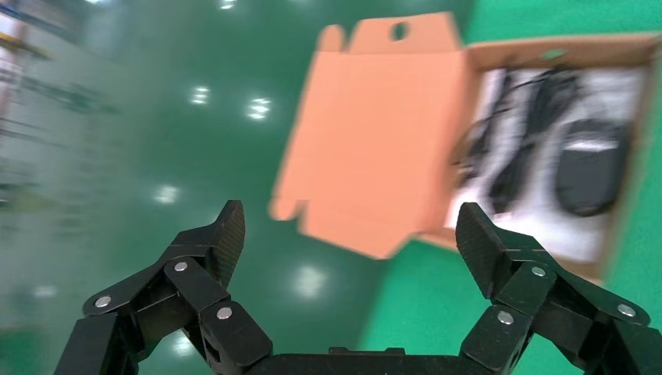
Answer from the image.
How far into the scene is the point at (613, 327), counting from the camera?

8.7 centimeters

The point at (354, 326) is how far from the camera?

46.0 centimeters

depth from camera for the point at (339, 340)

46.7 centimeters

From the camera, how far is the point at (557, 41)?

34.8 centimeters

Estimate depth: the point at (421, 185).

41.9 centimeters

Tell me how far into the scene the point at (407, 264) sits, measured from the camera.

43.5 centimeters

Tell me the distance from the camera to the point at (294, 162).

53.4 centimeters

